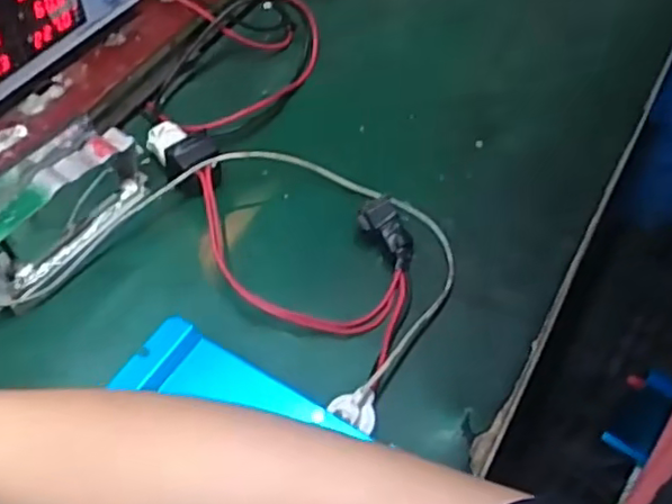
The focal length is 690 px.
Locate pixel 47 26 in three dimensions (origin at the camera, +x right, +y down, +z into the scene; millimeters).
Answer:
(-223, -175, 531)

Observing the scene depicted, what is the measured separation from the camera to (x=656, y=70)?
738 mm

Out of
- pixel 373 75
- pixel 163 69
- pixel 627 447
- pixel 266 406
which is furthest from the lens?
pixel 627 447

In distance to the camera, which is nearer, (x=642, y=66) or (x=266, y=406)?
(x=266, y=406)

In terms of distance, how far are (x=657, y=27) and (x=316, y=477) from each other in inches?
26.57

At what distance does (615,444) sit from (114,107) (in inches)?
41.23

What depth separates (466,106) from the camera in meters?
0.66

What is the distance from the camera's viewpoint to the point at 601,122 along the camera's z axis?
2.054ft

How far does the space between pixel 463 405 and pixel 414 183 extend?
0.20 meters

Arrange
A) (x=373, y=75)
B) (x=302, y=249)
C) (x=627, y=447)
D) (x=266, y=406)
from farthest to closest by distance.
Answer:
(x=627, y=447)
(x=373, y=75)
(x=302, y=249)
(x=266, y=406)

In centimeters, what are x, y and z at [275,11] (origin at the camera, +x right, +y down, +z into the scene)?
(-6.5, -25.7, 74.2)

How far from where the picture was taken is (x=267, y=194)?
0.58m

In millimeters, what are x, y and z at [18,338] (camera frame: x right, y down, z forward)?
(-225, 61, 483)

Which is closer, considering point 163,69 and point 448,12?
point 163,69

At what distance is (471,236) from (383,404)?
0.547 ft

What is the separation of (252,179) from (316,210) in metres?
0.06

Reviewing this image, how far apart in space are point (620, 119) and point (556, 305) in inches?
8.64

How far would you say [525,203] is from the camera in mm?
585

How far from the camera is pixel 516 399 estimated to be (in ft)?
1.56

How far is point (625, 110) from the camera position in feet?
2.14

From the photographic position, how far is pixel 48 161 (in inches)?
18.91

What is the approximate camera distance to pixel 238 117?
59.5 cm
